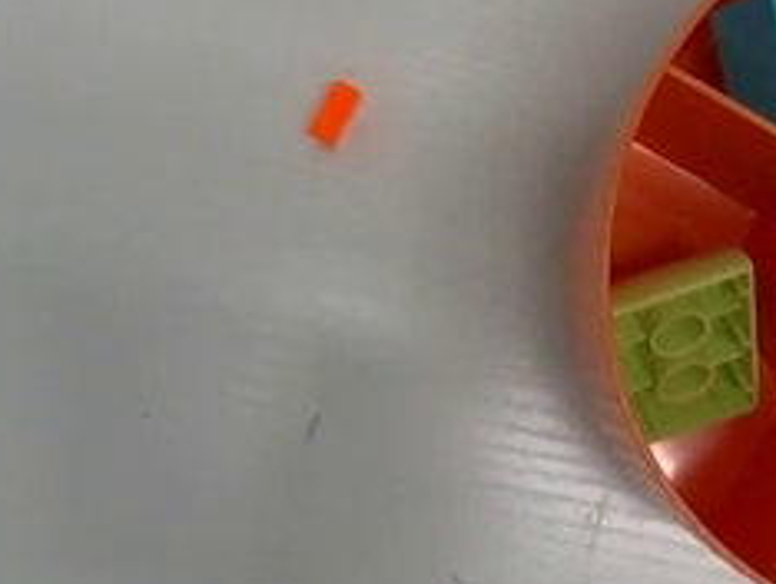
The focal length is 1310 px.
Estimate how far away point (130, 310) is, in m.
0.357
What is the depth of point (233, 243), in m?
0.352
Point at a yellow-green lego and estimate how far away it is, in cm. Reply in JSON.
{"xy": [688, 320], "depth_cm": 26.6}
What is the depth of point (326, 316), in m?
0.351
